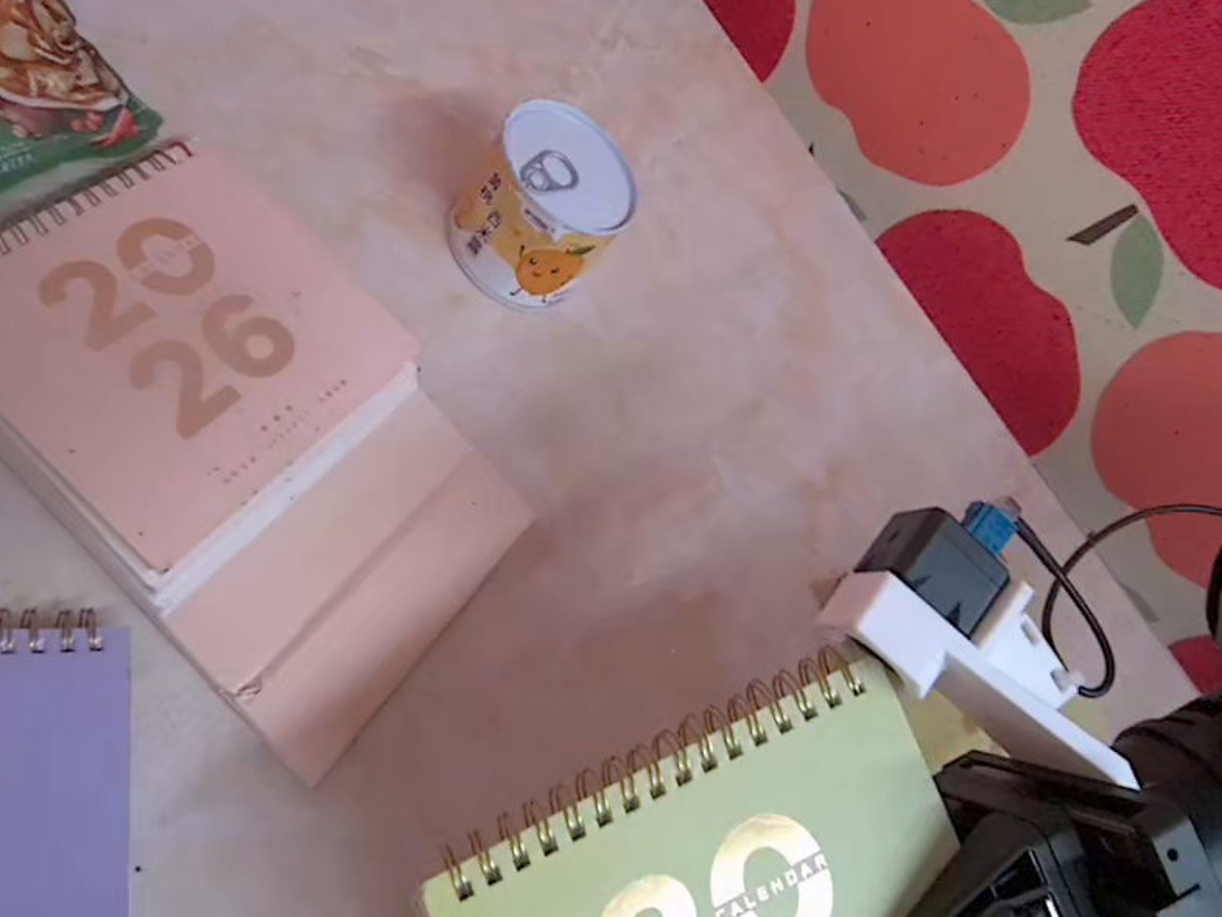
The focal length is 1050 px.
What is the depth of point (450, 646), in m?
0.41
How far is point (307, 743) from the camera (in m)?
0.36
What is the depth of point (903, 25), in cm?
74.7
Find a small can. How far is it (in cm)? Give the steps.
Location: (544, 204)
Endpoints: (492, 297), (595, 123)
Apparent size = sqrt((595 - 492)^2 + (297 - 123)^2) = 202 px
Actual size: about 9.4 cm
Distance from the camera = focal length * actual size / apparent size = 1050 * 9.4 / 202 = 48.9 cm
